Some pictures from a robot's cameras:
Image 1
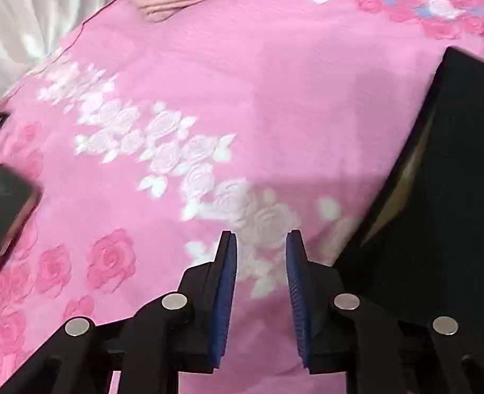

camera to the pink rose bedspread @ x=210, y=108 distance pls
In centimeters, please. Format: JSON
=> {"result_cm": 21.7}
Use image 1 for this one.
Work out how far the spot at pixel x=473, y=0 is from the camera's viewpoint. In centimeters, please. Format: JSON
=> {"result_cm": 21.7}
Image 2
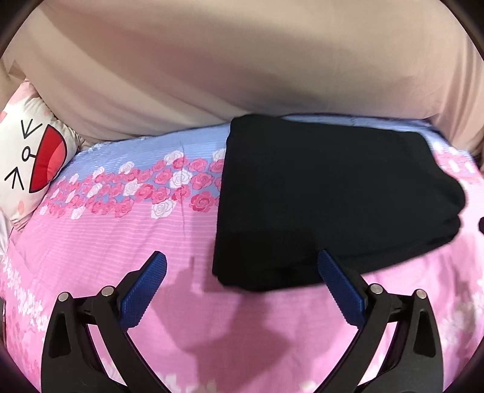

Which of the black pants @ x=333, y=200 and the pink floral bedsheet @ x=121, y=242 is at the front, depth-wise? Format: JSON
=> {"result": "black pants"}
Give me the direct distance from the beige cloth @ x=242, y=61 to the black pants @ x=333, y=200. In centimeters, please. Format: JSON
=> {"result_cm": 23.2}
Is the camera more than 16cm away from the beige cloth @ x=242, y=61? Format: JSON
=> {"result": true}
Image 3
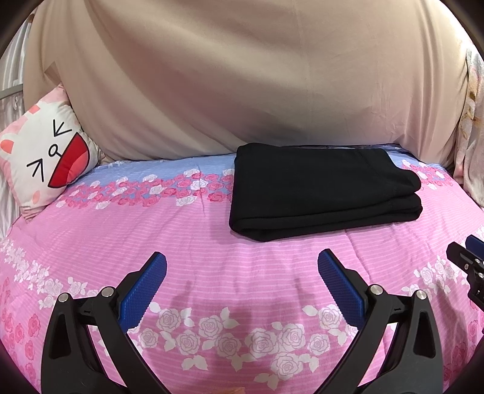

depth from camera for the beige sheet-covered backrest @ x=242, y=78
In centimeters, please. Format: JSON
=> {"result_cm": 32.9}
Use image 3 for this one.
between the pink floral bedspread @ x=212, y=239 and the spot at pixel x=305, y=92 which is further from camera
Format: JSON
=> {"result": "spot at pixel x=305, y=92"}
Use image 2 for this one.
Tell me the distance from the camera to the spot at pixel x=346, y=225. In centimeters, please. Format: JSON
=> {"result_cm": 13.7}
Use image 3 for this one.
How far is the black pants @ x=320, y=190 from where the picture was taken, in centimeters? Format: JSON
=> {"result_cm": 23.6}
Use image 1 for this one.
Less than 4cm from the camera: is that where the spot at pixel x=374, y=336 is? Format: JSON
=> {"result": false}
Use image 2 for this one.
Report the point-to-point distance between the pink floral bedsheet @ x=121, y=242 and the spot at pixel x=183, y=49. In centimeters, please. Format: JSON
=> {"result_cm": 28.6}
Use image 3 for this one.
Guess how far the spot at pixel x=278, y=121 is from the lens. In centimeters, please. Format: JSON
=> {"result_cm": 40.9}
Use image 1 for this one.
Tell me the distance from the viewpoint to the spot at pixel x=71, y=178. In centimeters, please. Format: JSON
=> {"result_cm": 22.0}
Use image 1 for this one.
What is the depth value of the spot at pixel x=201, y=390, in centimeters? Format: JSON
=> {"result_cm": 13.3}
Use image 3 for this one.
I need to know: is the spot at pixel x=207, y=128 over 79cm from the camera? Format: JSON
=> {"result": false}
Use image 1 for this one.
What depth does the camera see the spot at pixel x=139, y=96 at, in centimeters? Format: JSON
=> {"result_cm": 24.6}
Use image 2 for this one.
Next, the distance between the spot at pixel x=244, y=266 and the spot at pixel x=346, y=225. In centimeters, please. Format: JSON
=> {"result_cm": 9.2}
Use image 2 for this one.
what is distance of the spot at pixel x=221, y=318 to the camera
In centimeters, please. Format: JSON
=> {"result_cm": 13.6}
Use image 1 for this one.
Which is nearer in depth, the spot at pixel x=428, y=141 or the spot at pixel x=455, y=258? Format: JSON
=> {"result": "spot at pixel x=455, y=258"}
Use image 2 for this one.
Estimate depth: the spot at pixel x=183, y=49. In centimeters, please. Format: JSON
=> {"result_cm": 20.1}
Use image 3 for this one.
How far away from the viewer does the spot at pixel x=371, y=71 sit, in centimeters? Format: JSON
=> {"result_cm": 28.9}
